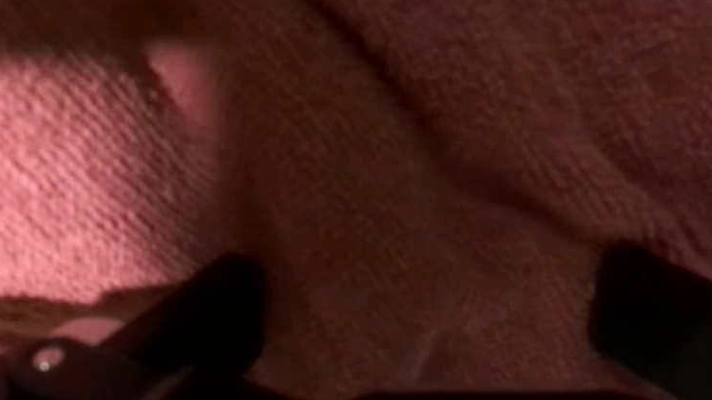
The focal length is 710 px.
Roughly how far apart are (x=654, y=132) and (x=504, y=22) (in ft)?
0.120

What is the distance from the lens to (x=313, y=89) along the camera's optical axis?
0.125 meters

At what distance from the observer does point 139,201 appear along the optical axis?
0.124 meters

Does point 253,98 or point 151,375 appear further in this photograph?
point 253,98

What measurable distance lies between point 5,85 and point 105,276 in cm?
3.9

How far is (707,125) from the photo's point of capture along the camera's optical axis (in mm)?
138

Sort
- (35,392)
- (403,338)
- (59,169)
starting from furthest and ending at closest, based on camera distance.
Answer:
(403,338)
(59,169)
(35,392)

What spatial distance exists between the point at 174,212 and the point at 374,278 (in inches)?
1.60

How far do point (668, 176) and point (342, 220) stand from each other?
63 mm

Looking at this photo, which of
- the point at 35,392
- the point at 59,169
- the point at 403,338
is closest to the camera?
the point at 35,392

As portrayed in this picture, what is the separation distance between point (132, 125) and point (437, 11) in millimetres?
57

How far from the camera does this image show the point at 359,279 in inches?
5.45

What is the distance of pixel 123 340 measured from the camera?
0.354 ft

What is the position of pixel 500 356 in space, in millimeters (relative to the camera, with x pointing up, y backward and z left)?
(-32, -150, -29)

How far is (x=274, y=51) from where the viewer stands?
12.2 centimetres

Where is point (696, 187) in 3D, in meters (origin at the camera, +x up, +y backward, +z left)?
(0.003, -0.143, -0.065)

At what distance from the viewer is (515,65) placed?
0.422 feet

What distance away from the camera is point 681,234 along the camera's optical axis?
0.480 feet

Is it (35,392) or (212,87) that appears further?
(212,87)

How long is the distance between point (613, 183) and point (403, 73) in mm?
46

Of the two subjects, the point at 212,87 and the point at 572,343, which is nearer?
the point at 212,87

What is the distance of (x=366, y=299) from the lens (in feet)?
0.460

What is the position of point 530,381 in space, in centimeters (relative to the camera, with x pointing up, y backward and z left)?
(-3.7, -15.3, -3.5)
